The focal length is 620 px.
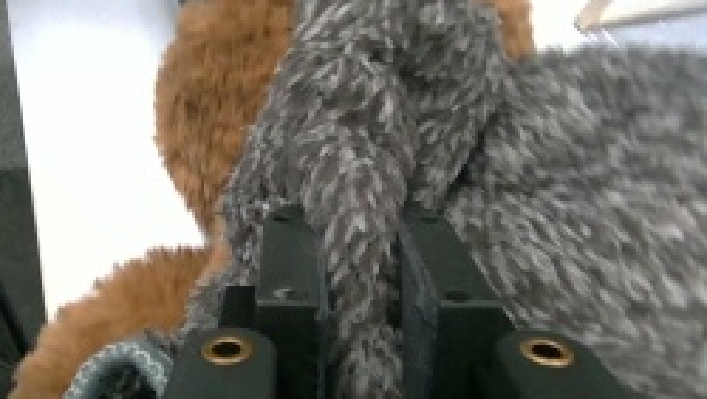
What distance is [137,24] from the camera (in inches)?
12.88

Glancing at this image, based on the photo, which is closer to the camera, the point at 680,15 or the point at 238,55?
the point at 238,55

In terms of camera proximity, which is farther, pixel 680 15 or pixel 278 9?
pixel 680 15

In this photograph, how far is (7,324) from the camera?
32.5 cm

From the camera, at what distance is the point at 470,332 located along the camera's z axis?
0.073 metres

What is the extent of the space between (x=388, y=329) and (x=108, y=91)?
0.829ft

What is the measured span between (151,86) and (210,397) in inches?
10.49

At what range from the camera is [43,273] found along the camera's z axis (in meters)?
0.229

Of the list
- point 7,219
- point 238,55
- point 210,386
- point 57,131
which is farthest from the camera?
point 7,219

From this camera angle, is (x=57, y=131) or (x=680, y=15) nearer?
(x=57, y=131)

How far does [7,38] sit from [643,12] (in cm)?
133.3

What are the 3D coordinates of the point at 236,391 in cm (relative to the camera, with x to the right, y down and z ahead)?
(-1.2, 1.9, 6.1)

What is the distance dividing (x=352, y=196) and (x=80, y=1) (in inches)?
12.13

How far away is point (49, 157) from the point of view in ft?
0.861

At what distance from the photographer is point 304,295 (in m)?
0.073

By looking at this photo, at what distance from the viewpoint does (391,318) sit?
0.088 metres

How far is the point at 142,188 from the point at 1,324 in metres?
0.138

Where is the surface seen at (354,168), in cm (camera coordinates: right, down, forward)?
(0.0, -0.5, 9.4)

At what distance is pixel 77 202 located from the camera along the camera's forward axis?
250 mm

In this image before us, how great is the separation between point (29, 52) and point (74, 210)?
110 millimetres

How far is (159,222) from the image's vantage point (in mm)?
250

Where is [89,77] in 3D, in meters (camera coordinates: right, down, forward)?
(-0.133, -0.061, 0.297)

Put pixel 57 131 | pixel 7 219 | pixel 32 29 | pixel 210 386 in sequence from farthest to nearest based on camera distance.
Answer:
1. pixel 7 219
2. pixel 32 29
3. pixel 57 131
4. pixel 210 386
